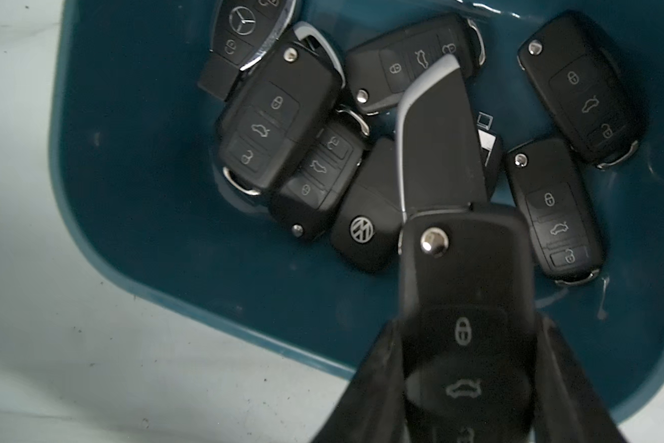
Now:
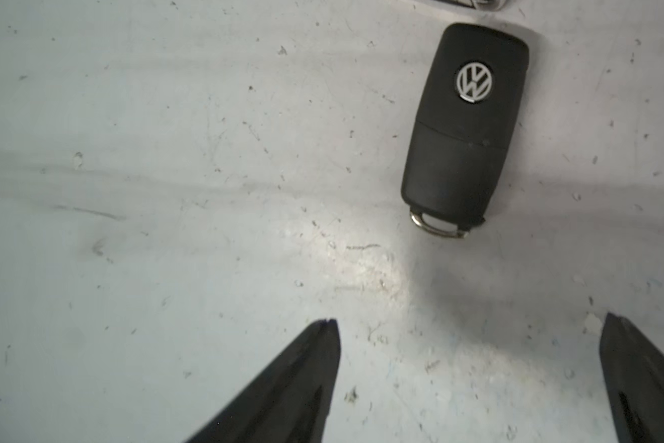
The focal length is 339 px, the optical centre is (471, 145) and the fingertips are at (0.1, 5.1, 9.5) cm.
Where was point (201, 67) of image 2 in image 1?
[228, 364]
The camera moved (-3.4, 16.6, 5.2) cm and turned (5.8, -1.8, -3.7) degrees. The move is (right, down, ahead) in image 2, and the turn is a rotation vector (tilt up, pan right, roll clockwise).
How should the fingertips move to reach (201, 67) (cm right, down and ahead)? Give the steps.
In image 1: (228, 364)
Lens distortion: small, but non-square pixels can throw off triangulation
Estimated depth ≈ 14.6 cm
Right of the camera ≈ -11.6 cm
Down from the camera ≈ -3.1 cm
Offset = (right, down, depth) − fingertips = (-11.6, -3.1, 14.6) − (0.1, 5.1, 9.5) = (-11.7, -8.2, 5.1) cm
Is that point where the fingertips would close? no
